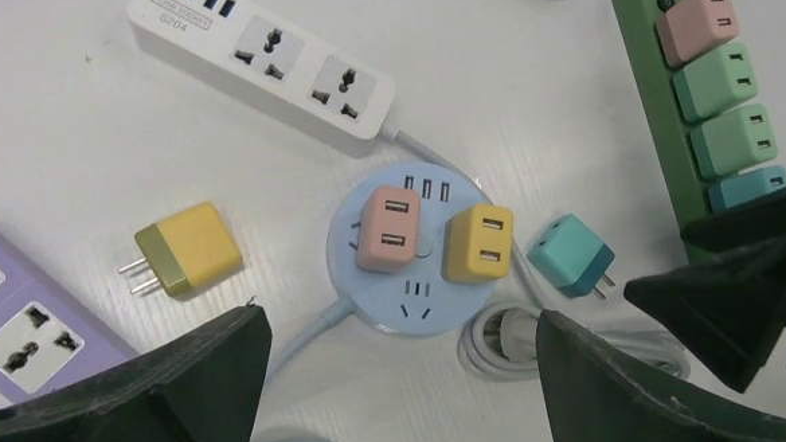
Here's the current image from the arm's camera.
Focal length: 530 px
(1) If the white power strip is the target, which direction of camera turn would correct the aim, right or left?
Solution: left
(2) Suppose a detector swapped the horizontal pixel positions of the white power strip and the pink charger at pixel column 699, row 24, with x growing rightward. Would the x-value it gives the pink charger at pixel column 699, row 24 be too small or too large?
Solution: too small
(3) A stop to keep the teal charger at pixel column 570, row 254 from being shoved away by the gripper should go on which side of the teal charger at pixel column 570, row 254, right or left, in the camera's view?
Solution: right
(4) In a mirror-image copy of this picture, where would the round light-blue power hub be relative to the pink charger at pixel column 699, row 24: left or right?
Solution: right
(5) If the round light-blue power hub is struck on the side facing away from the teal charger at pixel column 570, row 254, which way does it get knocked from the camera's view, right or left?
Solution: right
